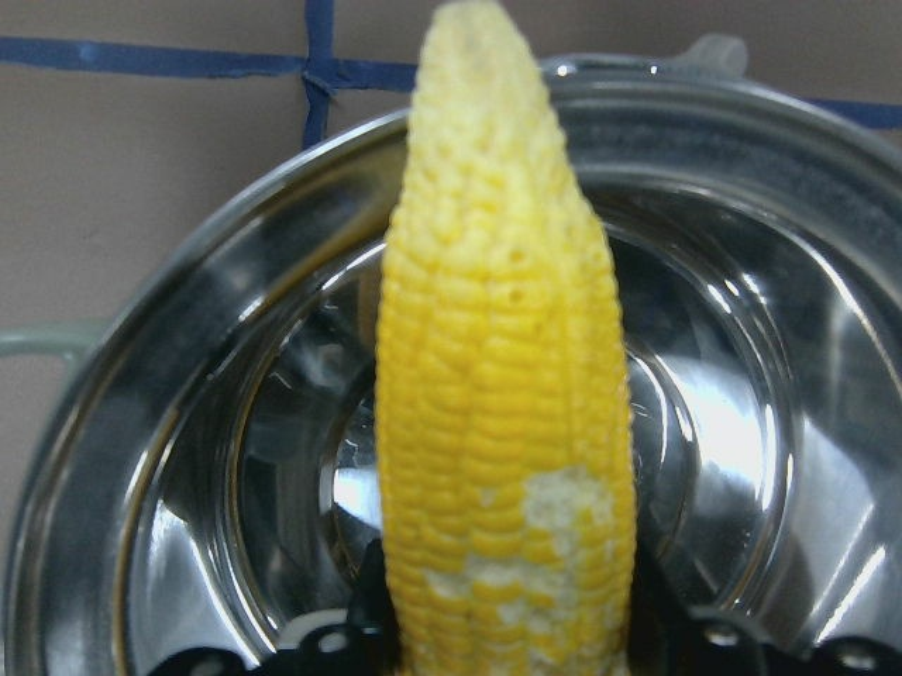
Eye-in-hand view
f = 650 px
Query: how much distance between gripper fingers and the corn located at <502, 397>
(Unit: cm) Round it. Answer in a sentence.
Result: Right now, the corn located at <502, 397> is 8 centimeters from the gripper tips.
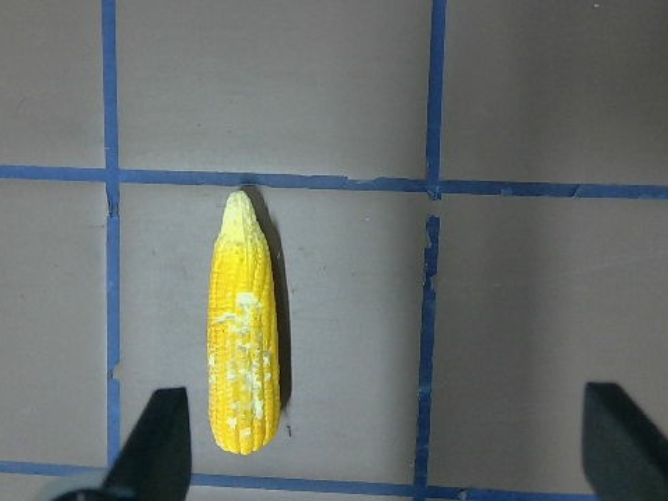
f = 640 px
Query: how much distance between gripper fingers and the corn located at <241, 326>
(Unit: cm) Round it. Answer in a sentence.
Result: Right now, the corn located at <241, 326> is 31 centimeters from the gripper tips.
